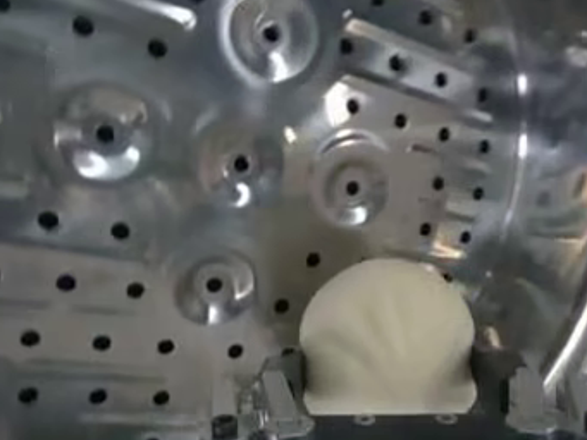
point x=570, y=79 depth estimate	0.229 m
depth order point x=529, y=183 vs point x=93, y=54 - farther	Point x=529, y=183
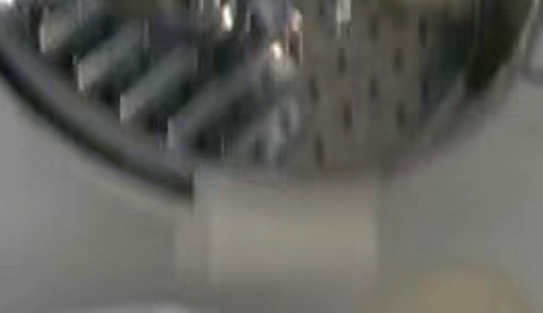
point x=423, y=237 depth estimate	0.540 m
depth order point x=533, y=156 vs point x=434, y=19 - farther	Point x=533, y=156
